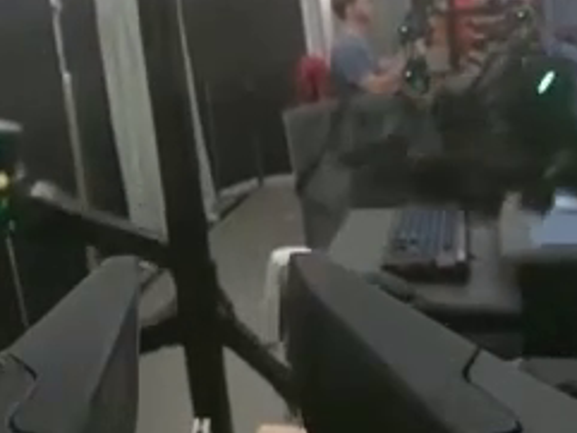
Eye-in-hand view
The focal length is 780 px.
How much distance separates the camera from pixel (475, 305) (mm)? 1305 millimeters.
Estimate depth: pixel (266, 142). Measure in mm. 5579 millimeters.
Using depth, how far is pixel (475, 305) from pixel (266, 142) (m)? 4.349 meters.
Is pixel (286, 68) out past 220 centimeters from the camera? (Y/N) Y.
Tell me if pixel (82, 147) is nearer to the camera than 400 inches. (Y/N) Y.
